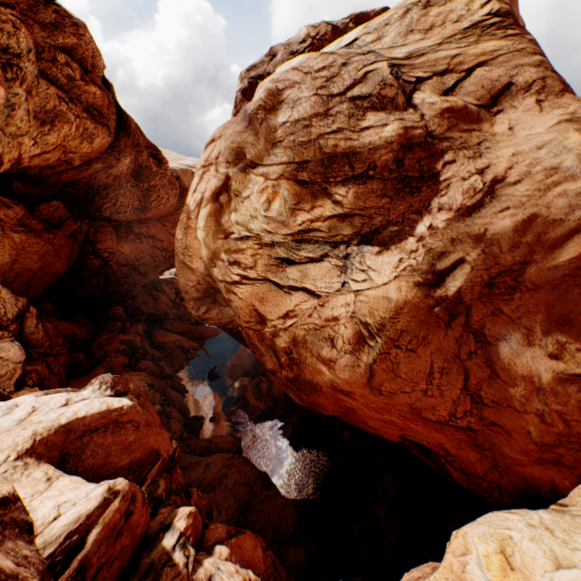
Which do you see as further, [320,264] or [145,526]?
[320,264]

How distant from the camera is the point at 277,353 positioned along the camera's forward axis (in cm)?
1502

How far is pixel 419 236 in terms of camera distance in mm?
12633

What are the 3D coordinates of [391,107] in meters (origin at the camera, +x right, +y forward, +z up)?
(4.91, 14.09, 8.87)

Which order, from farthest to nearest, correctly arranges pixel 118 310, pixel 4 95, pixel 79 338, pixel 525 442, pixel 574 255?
1. pixel 118 310
2. pixel 79 338
3. pixel 4 95
4. pixel 525 442
5. pixel 574 255

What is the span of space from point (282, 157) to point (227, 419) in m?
26.7

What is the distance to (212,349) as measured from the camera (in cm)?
4325

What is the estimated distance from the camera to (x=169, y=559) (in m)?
8.30

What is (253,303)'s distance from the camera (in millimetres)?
15172

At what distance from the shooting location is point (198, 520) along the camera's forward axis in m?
9.64

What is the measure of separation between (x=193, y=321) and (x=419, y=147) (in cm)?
4471

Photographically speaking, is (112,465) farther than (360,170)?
No

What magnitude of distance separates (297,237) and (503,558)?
1305 cm

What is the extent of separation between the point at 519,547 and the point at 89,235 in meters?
37.8

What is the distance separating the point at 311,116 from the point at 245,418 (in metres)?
28.6

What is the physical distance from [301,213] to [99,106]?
20.3 m

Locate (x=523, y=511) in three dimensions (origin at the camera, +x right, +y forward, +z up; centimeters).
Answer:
(656, 819, -623)

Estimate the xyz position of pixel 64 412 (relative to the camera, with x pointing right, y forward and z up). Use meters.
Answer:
(-6.72, 8.62, -3.63)

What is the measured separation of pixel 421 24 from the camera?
17.0 meters

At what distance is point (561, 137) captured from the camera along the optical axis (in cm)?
1133

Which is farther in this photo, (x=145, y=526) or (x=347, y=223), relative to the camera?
(x=347, y=223)

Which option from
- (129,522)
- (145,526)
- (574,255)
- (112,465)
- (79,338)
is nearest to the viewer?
(129,522)

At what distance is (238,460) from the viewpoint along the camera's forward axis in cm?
1991
